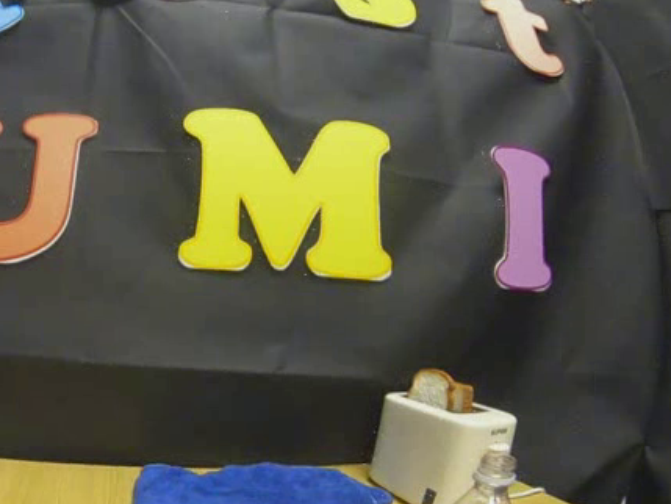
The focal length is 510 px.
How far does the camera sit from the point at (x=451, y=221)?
Somewhere near 86.7 centimeters.
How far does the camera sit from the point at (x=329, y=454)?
Somewhere near 73.8 centimeters.
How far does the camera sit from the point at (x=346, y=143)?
Somewhere near 84.2 centimeters.
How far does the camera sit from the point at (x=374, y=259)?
Somewhere near 80.8 centimeters.
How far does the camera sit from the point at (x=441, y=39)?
Somewhere near 98.2 centimeters.
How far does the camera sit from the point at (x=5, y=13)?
Somewhere near 73.4 centimeters.
